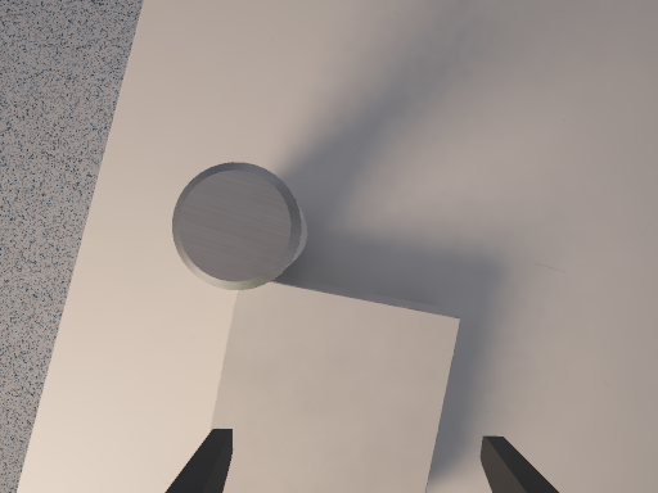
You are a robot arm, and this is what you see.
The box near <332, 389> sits 27 centimetres from the camera.
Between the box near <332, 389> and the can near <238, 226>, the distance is 14 centimetres.
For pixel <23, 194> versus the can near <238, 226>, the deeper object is pixel <23, 194>.
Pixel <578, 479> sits 32 centimetres from the camera.
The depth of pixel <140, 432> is 31 centimetres.
